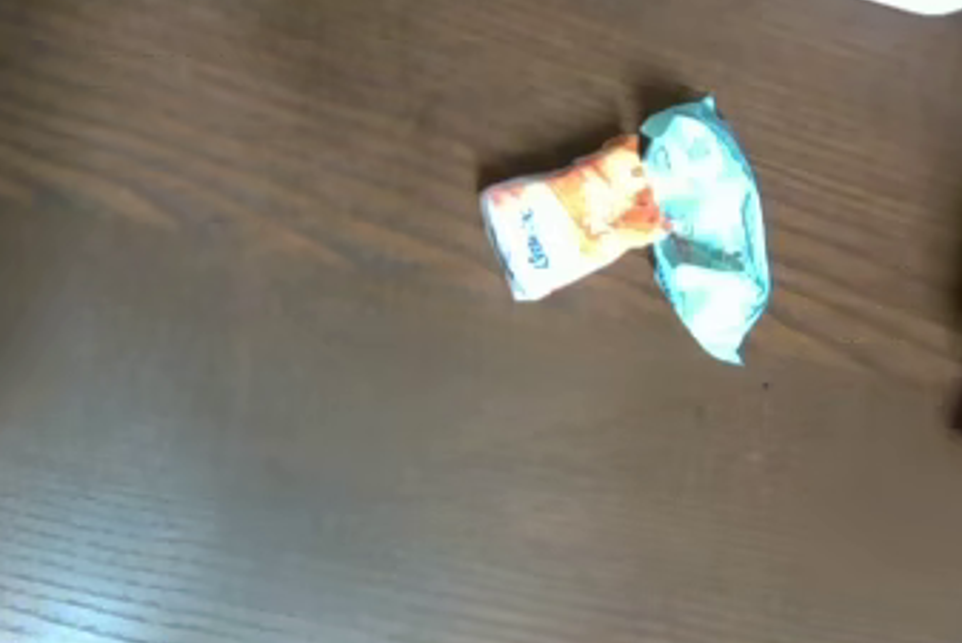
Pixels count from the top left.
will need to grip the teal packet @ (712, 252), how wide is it 43 mm or so.
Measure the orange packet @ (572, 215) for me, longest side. Best guess, 72 mm.
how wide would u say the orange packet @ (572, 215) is Around 44 mm, I'd say.
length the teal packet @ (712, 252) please It's 118 mm long.
